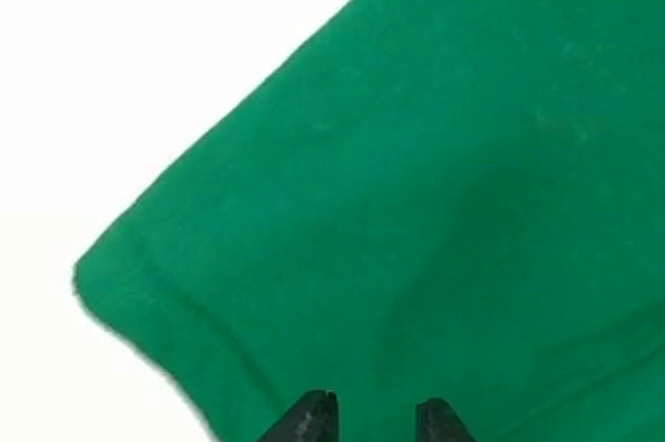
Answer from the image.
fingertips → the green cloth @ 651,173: 2.7 in
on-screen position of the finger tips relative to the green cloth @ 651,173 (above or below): below
